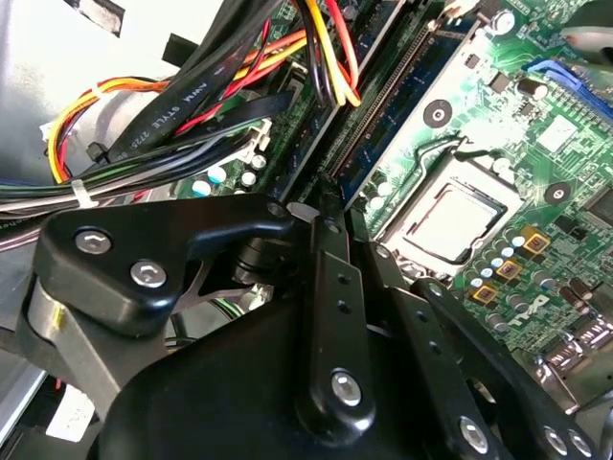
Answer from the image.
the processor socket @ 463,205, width 2 inches
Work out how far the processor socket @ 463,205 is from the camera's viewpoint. 7 inches
